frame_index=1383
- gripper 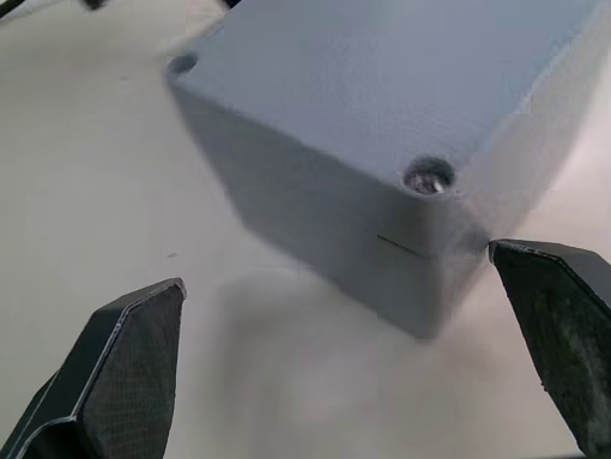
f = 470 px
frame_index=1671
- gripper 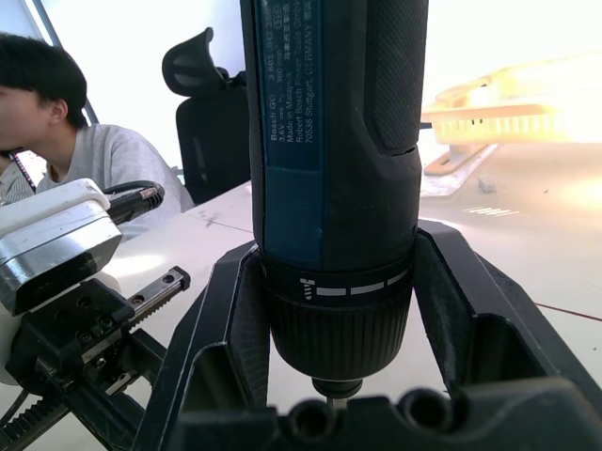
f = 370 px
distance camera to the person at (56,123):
82.7 cm
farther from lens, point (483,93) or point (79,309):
point (483,93)
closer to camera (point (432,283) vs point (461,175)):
point (432,283)
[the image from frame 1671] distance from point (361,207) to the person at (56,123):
97.6 cm
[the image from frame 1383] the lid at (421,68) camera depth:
8.6 cm
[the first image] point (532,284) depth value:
8.6 cm
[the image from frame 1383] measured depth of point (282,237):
12.4 cm
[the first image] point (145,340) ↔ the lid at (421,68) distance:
7.0 cm
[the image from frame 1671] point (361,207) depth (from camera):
7.0 cm
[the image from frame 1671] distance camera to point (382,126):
6.7 cm
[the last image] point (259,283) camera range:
8.6 cm
